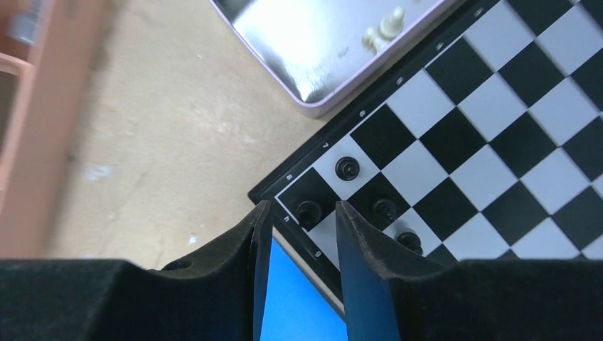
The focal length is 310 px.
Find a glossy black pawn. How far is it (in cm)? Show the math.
Pixel: (346, 166)
Opposite edges: (335, 168), (359, 168)
Size in pixels = 359 - 335 = 24 px
Physical size ≈ 1.5 cm
Distance from the camera = focal length * physical size / size in pixels = 310 * 1.5 / 24 = 19.4 cm
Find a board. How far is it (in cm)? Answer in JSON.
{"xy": [470, 133], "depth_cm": 19.7}
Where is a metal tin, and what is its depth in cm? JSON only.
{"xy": [300, 35], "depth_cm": 21.3}
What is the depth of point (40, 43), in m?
0.18
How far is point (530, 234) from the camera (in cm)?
20.0
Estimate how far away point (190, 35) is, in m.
0.22
